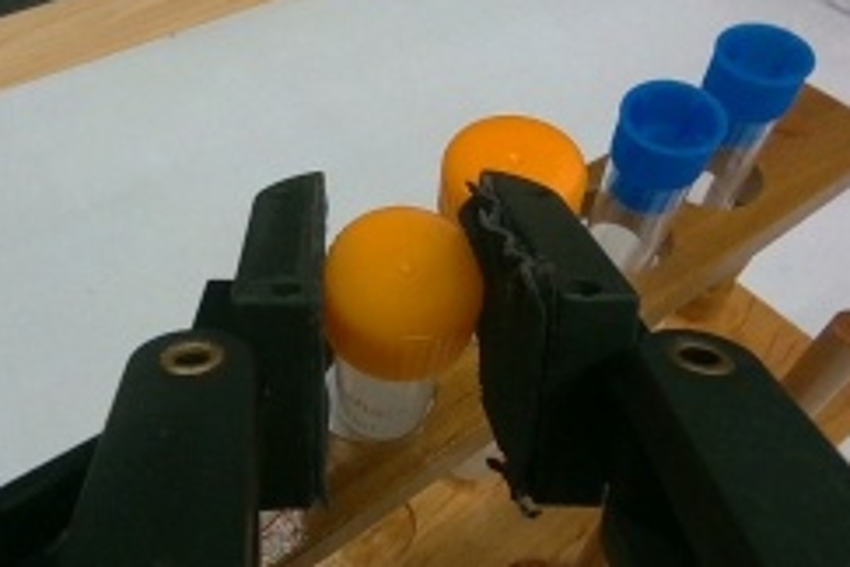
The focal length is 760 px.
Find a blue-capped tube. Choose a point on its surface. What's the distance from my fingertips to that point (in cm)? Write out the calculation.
Where the fingertips would meet: pixel (393, 265), depth ≈ 11.4 cm
Blue-capped tube: pixel (669, 117), depth ≈ 12.6 cm
Ahead = object depth - fingertip depth = 12.6 - 11.4 = 1.2 cm
Right of the fingertips ≈ 4.7 cm
Down from the fingertips ≈ -2.4 cm
Straight-line distance = √(ahead² + right² + down²) = √(1.2² + 4.7² + (-2.4)²) = 5.4 cm
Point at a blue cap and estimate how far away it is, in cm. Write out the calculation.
Location: (757, 71)
Edges: (743, 120), (774, 27)
Apparent span = √((774 - 743)² + (120 - 27)²) = 98 px
True span ≈ 1.8 cm
Depth = focal length · true span / apparent span = 760 · 1.8 / 98 = 14.0 cm
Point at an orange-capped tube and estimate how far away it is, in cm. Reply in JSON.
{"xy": [404, 281], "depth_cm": 8.6}
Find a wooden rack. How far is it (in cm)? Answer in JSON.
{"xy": [414, 540], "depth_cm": 17.9}
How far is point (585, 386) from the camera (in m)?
0.073
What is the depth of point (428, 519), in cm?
18.2
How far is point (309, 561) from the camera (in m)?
0.104
